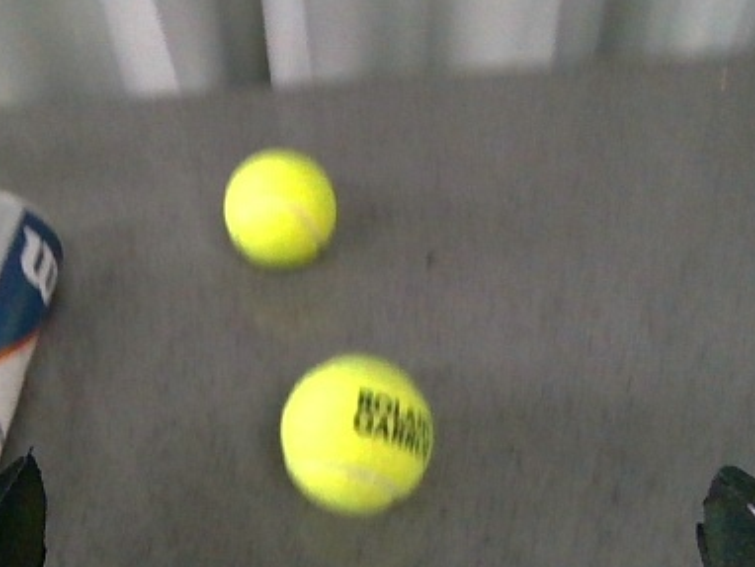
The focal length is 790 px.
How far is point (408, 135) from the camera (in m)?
0.584
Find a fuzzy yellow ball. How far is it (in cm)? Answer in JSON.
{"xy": [279, 196], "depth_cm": 44.3}
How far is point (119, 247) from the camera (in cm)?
51.7
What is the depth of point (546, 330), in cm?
43.1
